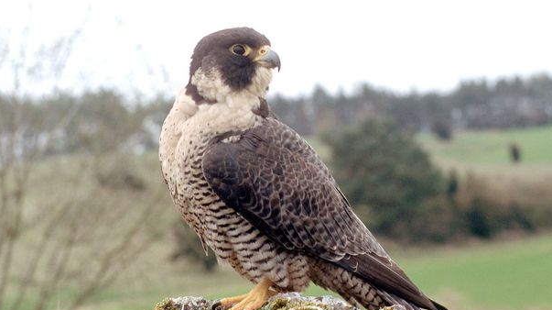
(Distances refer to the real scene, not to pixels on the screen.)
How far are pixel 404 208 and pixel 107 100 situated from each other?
21022 mm

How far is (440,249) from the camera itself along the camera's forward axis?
34.3 metres

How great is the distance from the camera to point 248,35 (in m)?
3.81

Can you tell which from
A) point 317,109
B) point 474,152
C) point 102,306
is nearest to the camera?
point 102,306

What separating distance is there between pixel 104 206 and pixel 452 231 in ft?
79.0

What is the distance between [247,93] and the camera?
12.7ft

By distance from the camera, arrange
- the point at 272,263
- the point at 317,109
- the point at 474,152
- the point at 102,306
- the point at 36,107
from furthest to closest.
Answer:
the point at 474,152 → the point at 317,109 → the point at 102,306 → the point at 36,107 → the point at 272,263

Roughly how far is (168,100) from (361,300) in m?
9.73

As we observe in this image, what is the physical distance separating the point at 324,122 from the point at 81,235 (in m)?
19.7

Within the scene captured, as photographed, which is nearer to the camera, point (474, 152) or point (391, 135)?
point (391, 135)

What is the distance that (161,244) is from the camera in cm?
1618

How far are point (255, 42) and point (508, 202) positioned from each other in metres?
33.8

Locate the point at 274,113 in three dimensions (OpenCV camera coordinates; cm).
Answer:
(-1, -25, 416)

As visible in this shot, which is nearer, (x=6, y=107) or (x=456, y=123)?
(x=6, y=107)

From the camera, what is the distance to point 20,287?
14.3m

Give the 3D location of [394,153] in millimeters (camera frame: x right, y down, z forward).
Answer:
(5576, -65, 32269)

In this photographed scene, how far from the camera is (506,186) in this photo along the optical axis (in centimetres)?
3545

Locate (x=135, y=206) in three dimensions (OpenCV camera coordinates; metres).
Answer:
(-3.13, 1.15, 15.34)

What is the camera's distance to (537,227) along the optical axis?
3686cm

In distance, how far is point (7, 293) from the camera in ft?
60.7

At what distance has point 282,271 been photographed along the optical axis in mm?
3694

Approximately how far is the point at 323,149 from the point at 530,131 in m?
37.2

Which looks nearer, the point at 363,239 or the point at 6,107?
the point at 363,239
